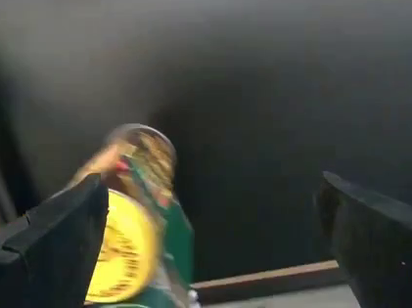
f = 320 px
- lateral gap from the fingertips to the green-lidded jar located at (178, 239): 12 millimetres to the left
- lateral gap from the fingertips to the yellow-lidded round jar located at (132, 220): 29 millimetres to the left
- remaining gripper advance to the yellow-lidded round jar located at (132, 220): 6 millimetres
